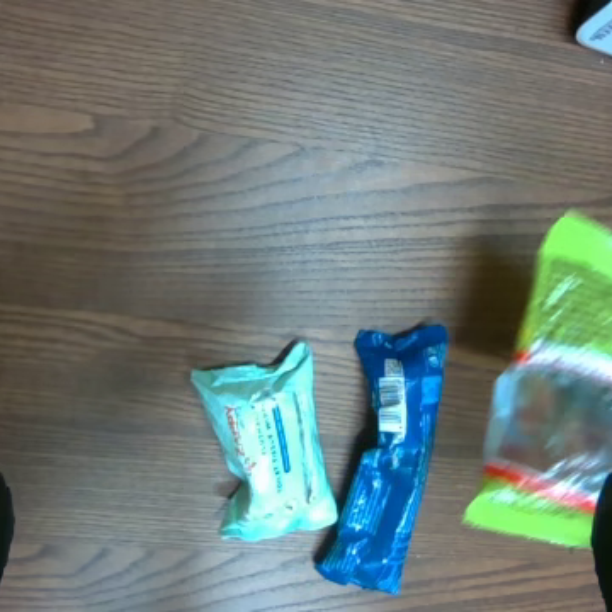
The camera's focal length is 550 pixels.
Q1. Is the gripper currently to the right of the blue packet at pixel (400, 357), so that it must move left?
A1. Nope.

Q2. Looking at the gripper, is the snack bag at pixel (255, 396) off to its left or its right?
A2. To reach the snack bag at pixel (255, 396), the hand has to go left.

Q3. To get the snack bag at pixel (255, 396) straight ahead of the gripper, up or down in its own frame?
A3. For pointing at the snack bag at pixel (255, 396), the required vertical shift in the gripper's frame is down.

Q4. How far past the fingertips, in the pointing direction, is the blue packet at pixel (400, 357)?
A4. Moving straight along its axis, the tool tip reaches the level of the blue packet at pixel (400, 357) after 242 mm.

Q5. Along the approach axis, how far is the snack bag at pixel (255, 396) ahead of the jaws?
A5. The axial distance from the jaws to the snack bag at pixel (255, 396) is 211 mm.

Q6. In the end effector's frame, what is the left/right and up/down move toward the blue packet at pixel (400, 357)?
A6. Aligning the claw with the blue packet at pixel (400, 357) in the gripper's frame takes 70 mm to the right and 118 mm down.

